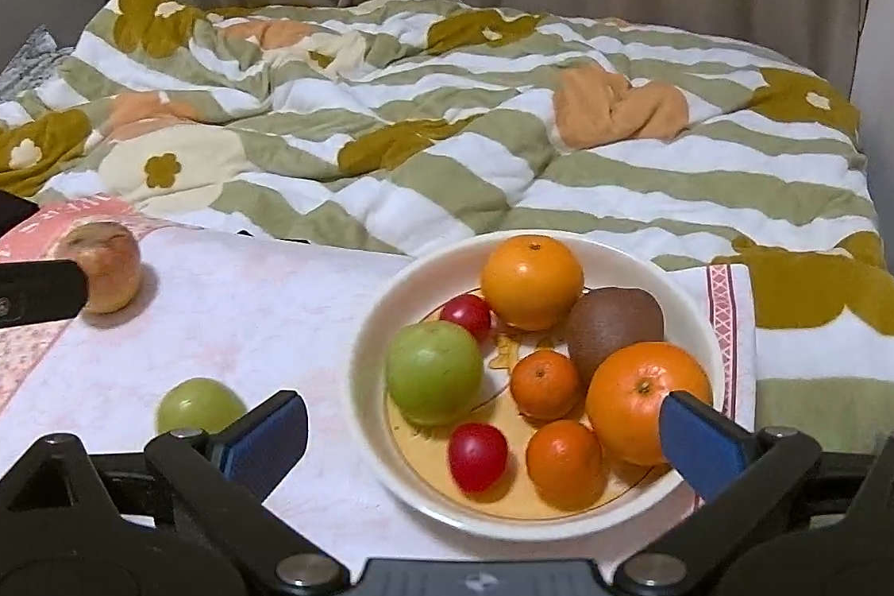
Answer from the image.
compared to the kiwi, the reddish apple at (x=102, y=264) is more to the left in this shot.
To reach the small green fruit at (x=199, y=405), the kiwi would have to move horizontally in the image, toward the left.
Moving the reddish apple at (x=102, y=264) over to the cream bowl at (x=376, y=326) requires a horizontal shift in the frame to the right.
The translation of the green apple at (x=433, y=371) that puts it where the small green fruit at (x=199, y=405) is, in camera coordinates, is 11.9 cm to the left, 2.0 cm down and 1.3 cm back.
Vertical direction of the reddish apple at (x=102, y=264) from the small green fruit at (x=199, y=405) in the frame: up
